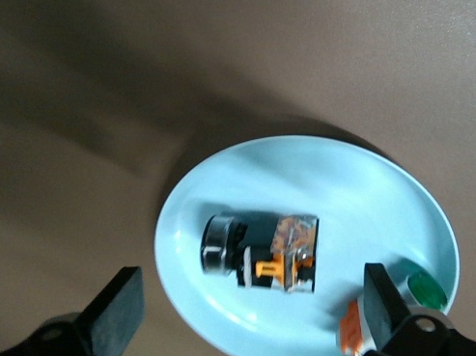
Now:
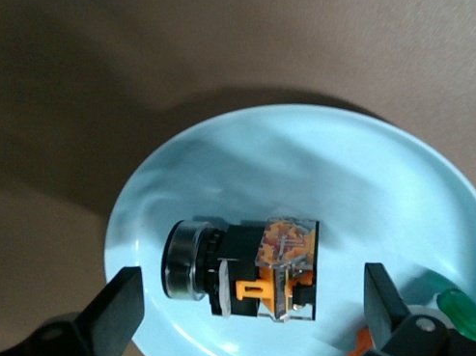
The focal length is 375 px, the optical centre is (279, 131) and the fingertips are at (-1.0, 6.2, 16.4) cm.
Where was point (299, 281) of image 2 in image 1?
[303, 263]
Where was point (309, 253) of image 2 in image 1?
[310, 243]
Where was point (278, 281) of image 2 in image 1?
[287, 263]
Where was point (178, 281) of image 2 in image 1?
[213, 260]
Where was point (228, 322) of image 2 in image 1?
[248, 293]
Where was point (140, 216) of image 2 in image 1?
[181, 211]
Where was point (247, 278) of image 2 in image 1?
[264, 260]
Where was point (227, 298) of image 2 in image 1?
[249, 275]
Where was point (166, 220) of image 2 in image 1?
[201, 214]
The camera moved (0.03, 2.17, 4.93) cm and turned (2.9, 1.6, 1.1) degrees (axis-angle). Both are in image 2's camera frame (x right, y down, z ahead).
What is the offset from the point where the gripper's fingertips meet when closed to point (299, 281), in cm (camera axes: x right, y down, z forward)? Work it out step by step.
Same point in image 1: (303, 263)
Lens distortion: small
With the camera's turn undone = (303, 263) rotated by (-2.9, -1.6, -1.1) degrees = (296, 284)
Shift in x = 296 − 299 = -3 px, too small to triangulate
Depth by eye ≈ 15.2 cm
Right of the camera = (x − centre x) × depth ÷ focal length = (299 − 279) × 15.2 ÷ 375 = 0.8 cm
Down from the camera = (y − centre y) × depth ÷ focal length = (281 − 131) × 15.2 ÷ 375 = 6.1 cm
From the fingertips = (right, down, depth) − fingertips = (0.8, 6.1, 15.2) − (-1.0, 6.2, 16.4) = (1.8, -0.1, -1.2) cm
Is that point where the fingertips would close? yes
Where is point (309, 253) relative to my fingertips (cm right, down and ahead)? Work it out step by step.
Same point in image 1: (310, 243)
Lens distortion: small
With the camera's turn undone = (310, 243) rotated by (-2.9, -1.6, -1.1) degrees = (302, 263)
Shift in y = 263 − 253 = 10 px
Pixels from centre = 263 − 131 = 132 px
Depth = (focal length × move down − pixels from centre × move ahead) ÷ shift = (375 × 2.17 − 132 × 4.93) ÷ 10 = (813.75 − 650.76) ÷ 10 = 162.99 ÷ 10 = 16.3 cm
Right of the camera = (x − centre x) × depth ÷ focal length = (309 − 279) × 16.3 ÷ 375 = 1.3 cm
Down from the camera = (y − centre y) × depth ÷ focal length = (253 − 131) × 16.3 ÷ 375 = 5.3 cm
From the fingertips = (right, down, depth) − fingertips = (1.3, 5.3, 16.3) − (-1.0, 6.2, 16.4) = (2.3, -0.9, -0.1) cm
Is that point where the fingertips would close? maybe
